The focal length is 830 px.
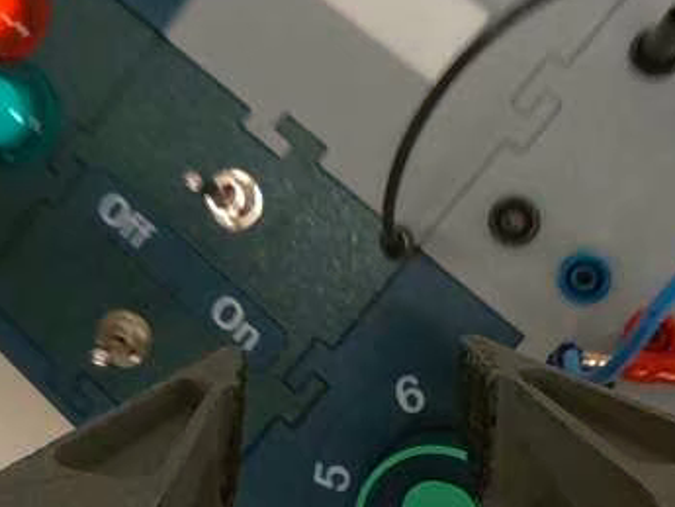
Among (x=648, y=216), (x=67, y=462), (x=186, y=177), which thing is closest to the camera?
(x=67, y=462)

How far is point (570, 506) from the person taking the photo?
99 millimetres

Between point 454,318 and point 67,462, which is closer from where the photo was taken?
point 67,462

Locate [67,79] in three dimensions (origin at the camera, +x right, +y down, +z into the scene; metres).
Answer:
(-0.084, -0.054, 0.253)

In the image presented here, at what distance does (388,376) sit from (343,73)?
8.6 centimetres

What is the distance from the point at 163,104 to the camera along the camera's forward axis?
246 mm

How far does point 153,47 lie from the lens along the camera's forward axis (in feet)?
0.811

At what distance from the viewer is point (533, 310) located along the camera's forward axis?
0.734 ft

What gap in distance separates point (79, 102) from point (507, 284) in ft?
0.456

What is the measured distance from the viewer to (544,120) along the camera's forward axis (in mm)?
223

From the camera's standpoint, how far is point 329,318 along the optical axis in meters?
0.236

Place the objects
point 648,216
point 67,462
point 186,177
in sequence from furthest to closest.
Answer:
1. point 186,177
2. point 648,216
3. point 67,462

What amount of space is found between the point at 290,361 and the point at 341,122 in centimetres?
6.9

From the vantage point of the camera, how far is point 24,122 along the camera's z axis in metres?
0.247

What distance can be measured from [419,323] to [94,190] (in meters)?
0.106

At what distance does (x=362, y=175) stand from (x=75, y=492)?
6.38 inches

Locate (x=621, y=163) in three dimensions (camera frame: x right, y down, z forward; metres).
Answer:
(0.073, -0.024, 0.219)

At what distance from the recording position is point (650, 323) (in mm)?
210

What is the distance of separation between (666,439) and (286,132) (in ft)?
0.525

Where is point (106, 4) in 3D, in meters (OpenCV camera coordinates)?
(-0.071, -0.077, 0.250)

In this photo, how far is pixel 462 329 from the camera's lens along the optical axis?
22.8 centimetres

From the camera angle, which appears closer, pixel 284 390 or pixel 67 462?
pixel 67 462
